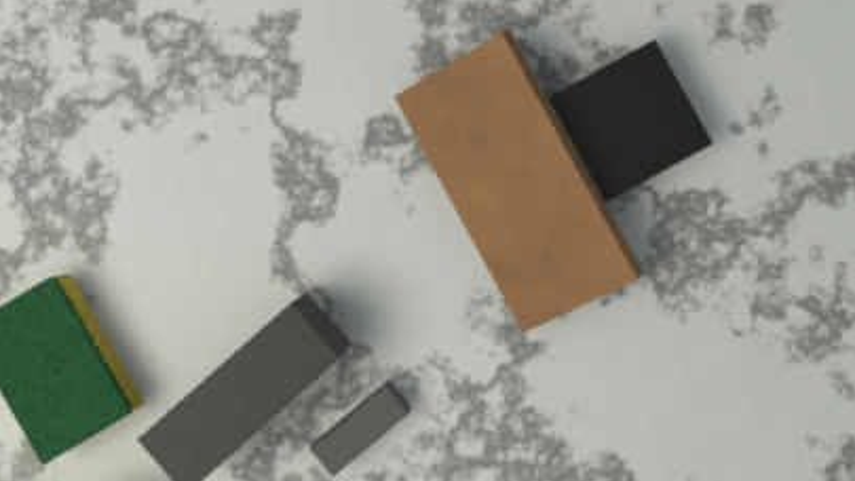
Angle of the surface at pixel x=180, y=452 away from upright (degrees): 90
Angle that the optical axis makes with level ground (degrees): 86
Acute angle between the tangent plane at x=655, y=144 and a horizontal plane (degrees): 0
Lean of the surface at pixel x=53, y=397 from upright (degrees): 90
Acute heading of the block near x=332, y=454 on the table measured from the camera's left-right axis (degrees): 40
